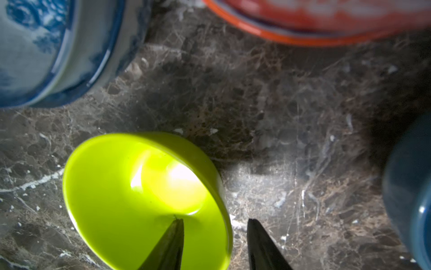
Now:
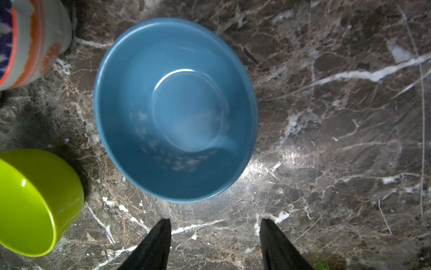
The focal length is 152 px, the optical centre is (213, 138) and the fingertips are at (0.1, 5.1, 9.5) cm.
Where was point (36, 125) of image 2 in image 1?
[170, 96]
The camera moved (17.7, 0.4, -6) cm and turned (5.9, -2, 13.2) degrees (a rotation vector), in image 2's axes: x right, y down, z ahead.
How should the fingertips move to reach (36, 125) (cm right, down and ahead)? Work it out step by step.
Same point in image 1: (170, 96)
Lens distortion: small
Corrected for the turn = (170, 96) rotated by (-5.9, 2, -13.2) degrees = (170, 123)
Shift in x = 170 - 36 = 134 px
Pixels from centre = 170 - 213 = -43 px
Depth = (focal length * move right - pixels from centre * move ahead) / shift = (152 * 17.7 - (-43) * (-6)) / 134 = (2690.4 - 258) / 134 = 2432.4 / 134 = 18.2 cm
Right of the camera = (x - centre x) * depth / focal length = (36 - 213) * 18.2 / 152 = -21.2 cm
Down from the camera = (y - centre y) * depth / focal length = (125 - 138) * 18.2 / 152 = -1.6 cm
From the fingertips = (right, down, depth) - fingertips = (-21.2, -1.6, 18.2) - (0.1, 5.1, 9.5) = (-21.3, -6.7, 8.7) cm
Would closing now pinch that exact spot? no
